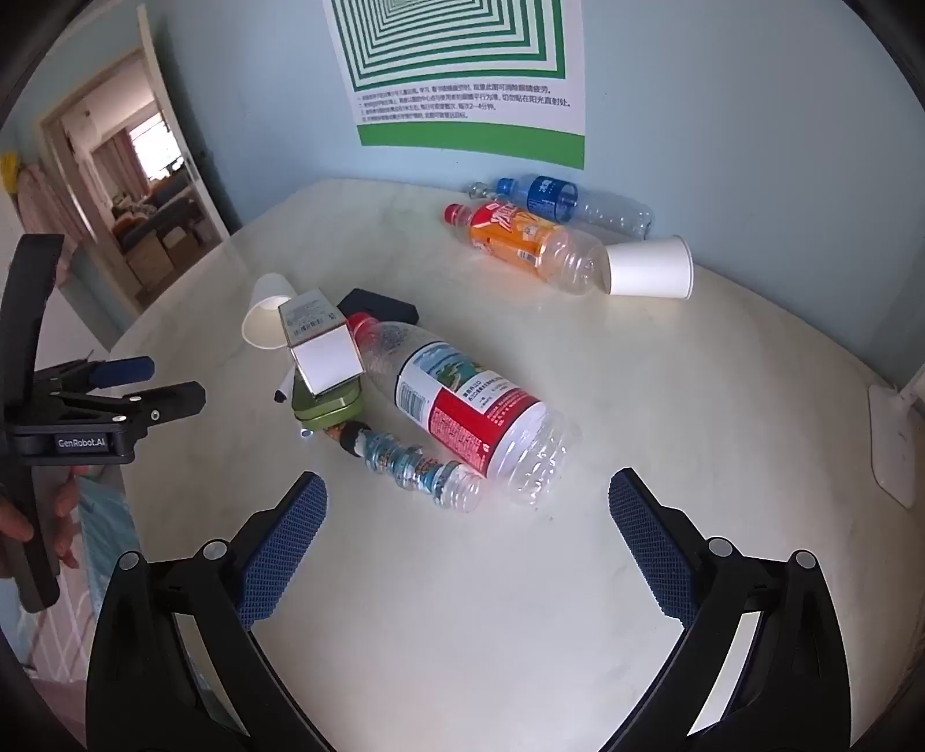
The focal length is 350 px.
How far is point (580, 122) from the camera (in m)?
0.346
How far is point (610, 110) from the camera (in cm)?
30.8
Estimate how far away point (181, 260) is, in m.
2.654
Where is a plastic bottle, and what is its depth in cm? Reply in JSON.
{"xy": [499, 429], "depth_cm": 20.2}
